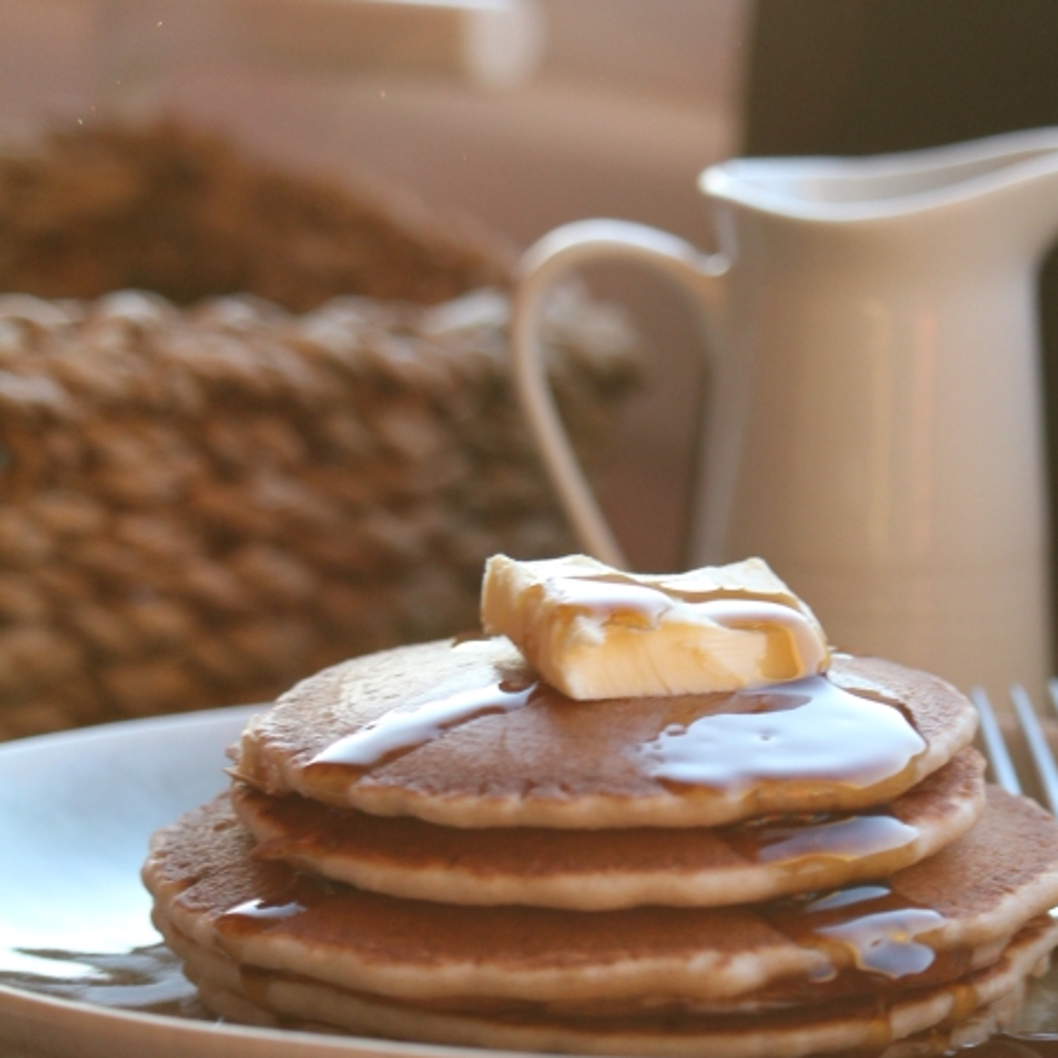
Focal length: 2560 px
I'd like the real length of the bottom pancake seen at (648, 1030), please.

roughly 96 millimetres

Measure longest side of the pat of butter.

roughly 45 millimetres

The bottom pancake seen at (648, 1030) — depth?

roughly 297 millimetres

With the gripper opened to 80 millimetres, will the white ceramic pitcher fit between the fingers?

no

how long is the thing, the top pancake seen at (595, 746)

roughly 91 millimetres

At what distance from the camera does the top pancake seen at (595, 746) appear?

roughly 316 millimetres

